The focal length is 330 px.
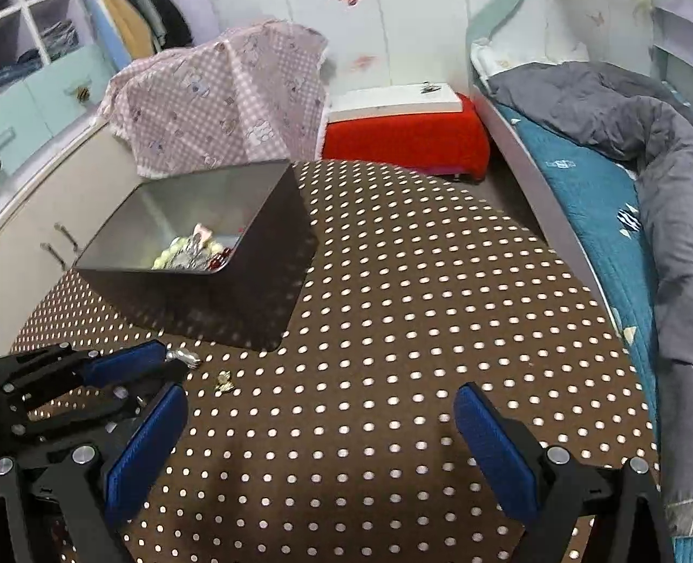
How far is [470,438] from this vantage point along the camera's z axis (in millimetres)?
97

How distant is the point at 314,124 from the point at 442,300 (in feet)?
3.90

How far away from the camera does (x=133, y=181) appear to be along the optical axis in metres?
0.90

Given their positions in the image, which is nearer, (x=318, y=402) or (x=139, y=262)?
(x=318, y=402)

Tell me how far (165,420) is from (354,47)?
1.60 m

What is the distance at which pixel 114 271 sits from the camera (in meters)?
0.15

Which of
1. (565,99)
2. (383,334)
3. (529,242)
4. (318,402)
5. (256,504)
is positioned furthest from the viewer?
(565,99)

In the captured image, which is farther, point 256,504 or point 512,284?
point 512,284

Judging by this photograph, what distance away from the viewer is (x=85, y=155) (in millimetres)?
695

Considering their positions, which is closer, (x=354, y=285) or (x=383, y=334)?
(x=383, y=334)

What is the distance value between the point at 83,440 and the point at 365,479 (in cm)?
12.9

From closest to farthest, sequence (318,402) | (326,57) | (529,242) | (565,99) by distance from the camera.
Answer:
(318,402) < (529,242) < (565,99) < (326,57)

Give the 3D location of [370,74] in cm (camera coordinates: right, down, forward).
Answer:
(13.0, -96.4, 134.3)

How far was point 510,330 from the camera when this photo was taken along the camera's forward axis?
0.17 metres

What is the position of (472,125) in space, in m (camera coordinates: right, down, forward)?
(0.508, -0.617, 1.157)

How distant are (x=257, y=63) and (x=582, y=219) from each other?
0.94 m

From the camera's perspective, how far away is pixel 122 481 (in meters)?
0.05

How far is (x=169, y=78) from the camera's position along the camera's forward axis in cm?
73.7

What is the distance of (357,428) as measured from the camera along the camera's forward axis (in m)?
0.15

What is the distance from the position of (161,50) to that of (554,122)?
1.45m

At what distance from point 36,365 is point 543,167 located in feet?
3.30

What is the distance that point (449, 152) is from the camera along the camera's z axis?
1.26 m

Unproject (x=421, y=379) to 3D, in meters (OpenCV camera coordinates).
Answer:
(0.038, 0.048, 0.158)
